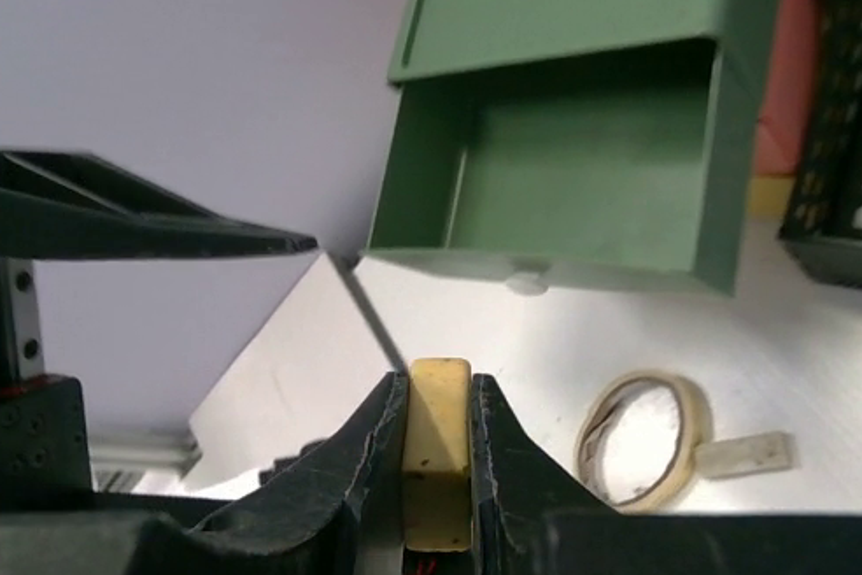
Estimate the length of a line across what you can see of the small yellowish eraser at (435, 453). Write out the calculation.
True size ≈ 3.6 cm
Opposite edges: (435, 358), (437, 553)
Size in pixels = √((437 − 435)² + (553 − 358)²) = 195 px
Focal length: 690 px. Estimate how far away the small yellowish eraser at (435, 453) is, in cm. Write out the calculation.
Distance from the camera = focal length × true size ÷ size in pixels = 690 × 3.6 ÷ 195 = 12.7 cm
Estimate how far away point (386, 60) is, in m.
0.61
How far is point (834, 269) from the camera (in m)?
0.39
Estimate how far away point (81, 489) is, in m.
0.21
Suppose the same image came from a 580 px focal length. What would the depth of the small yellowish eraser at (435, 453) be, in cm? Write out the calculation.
Distance from the camera = focal length × true size ÷ size in pixels = 580 × 3.6 ÷ 195 = 10.7 cm
